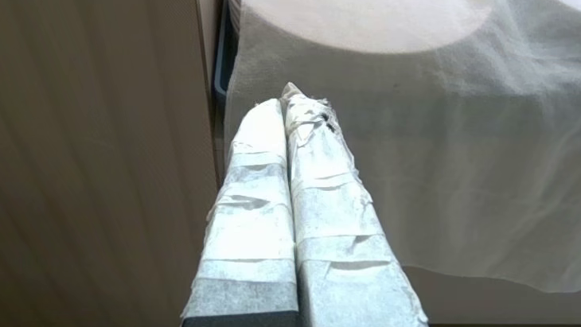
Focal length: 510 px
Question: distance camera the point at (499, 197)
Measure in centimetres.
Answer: 49.6 centimetres

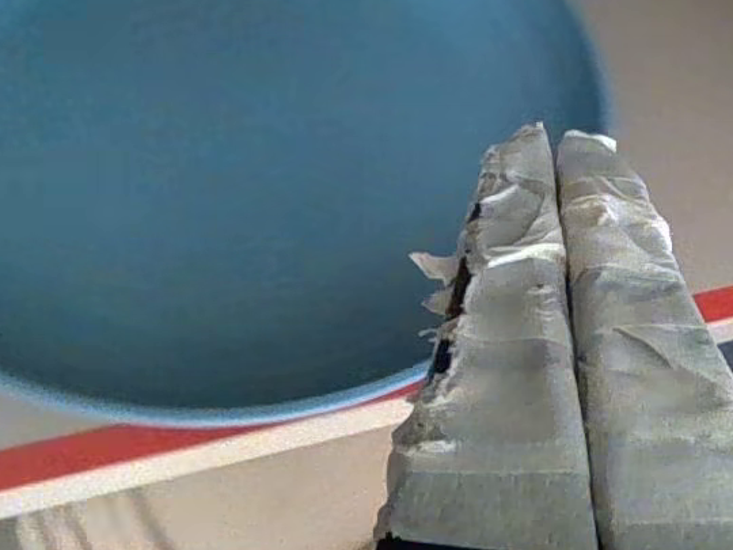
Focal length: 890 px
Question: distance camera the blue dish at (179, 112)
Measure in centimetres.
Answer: 24.9 centimetres

